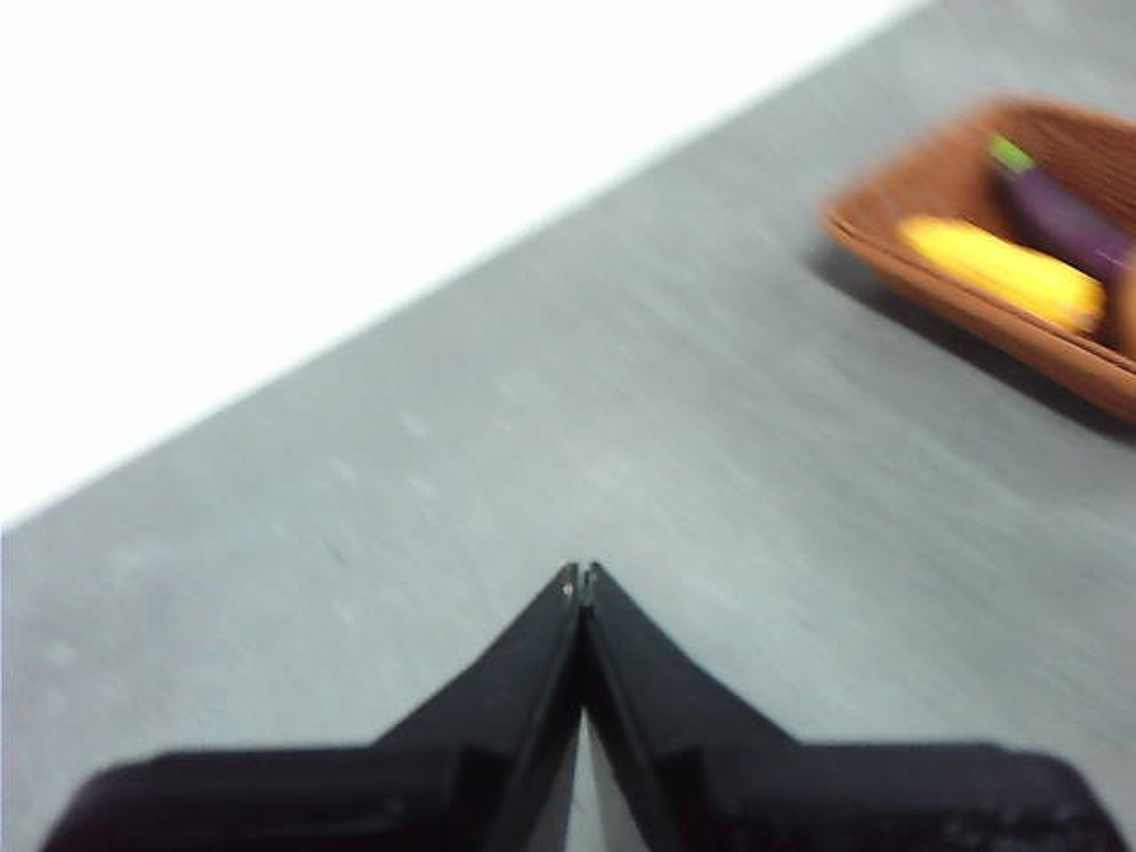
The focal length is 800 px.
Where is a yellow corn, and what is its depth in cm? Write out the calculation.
Position in the image: (1023, 276)
Edges: (901, 222), (1101, 312)
Span in pixels = sqrt((1101 - 901)**2 + (312 - 222)**2) = 219 px
True span ~ 13.9 cm
Depth = focal length * true span / span in pixels = 800 * 13.9 / 219 = 50.8 cm
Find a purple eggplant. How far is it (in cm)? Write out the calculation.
Position in the image: (1058, 222)
Edges: (1031, 240), (1068, 193)
Span in pixels = sqrt((1068 - 1031)**2 + (240 - 193)**2) = 60 px
True span ~ 3.9 cm
Depth = focal length * true span / span in pixels = 800 * 3.9 / 60 = 52.0 cm
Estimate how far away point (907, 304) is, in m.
0.554
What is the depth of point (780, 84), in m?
0.816
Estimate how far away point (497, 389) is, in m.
0.631
